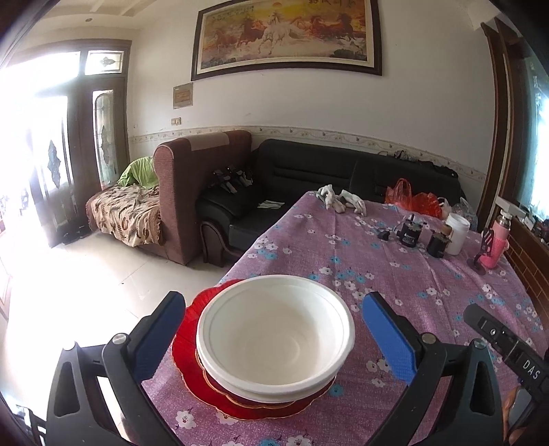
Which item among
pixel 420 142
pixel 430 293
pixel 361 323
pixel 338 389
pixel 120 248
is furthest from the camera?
pixel 120 248

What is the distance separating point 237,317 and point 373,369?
0.671 feet

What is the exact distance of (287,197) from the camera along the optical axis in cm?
166.2

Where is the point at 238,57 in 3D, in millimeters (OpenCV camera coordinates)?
(-341, -1691, 1517)

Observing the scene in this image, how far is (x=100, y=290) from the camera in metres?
1.16

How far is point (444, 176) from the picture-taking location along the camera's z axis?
48.60 inches

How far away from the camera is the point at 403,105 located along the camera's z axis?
1293 millimetres

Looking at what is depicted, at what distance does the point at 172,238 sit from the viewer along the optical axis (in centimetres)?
138.7

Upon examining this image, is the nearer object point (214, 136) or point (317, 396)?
point (317, 396)

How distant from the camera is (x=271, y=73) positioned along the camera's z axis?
1.54 m

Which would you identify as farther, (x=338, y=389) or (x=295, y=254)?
(x=295, y=254)

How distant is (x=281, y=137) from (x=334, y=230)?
1.51m

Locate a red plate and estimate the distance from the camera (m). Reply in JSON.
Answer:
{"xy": [192, 319], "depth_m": 0.242}

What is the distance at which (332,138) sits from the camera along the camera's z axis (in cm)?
166.2

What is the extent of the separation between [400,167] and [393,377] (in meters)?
1.56

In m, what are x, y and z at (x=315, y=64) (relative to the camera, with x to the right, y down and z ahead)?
(0.360, -1.432, 1.367)

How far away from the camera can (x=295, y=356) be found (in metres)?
0.20

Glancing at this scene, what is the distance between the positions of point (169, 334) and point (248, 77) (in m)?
2.16
